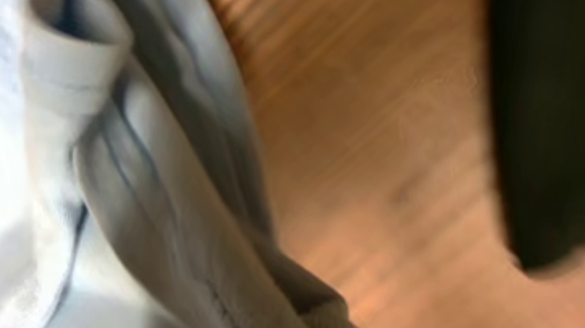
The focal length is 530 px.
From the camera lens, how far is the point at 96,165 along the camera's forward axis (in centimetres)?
15.0

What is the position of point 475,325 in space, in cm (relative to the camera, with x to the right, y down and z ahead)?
(6.9, 6.1, 19.4)

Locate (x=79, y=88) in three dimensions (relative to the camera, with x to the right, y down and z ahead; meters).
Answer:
(-0.057, -0.020, 0.142)

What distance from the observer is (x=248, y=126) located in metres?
0.161

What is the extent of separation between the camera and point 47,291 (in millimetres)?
165

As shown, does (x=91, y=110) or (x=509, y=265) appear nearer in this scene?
(x=91, y=110)

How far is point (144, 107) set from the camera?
144 mm

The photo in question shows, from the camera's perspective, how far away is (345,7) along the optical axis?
0.494 feet

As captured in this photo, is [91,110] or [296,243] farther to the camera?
[296,243]

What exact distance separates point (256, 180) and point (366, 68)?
0.048 meters

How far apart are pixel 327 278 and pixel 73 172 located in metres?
0.092

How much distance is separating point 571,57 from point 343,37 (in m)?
0.067

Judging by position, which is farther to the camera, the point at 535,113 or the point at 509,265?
the point at 509,265

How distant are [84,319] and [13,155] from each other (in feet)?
0.182

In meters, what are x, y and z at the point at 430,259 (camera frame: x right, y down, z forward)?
(0.049, 0.034, 0.183)

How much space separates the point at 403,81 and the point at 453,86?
15mm

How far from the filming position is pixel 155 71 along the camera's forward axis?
0.148 metres

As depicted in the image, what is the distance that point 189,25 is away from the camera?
0.146 metres

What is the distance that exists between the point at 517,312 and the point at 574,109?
7.9 centimetres

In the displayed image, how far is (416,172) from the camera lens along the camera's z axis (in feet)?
0.558

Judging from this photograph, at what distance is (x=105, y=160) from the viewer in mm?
149
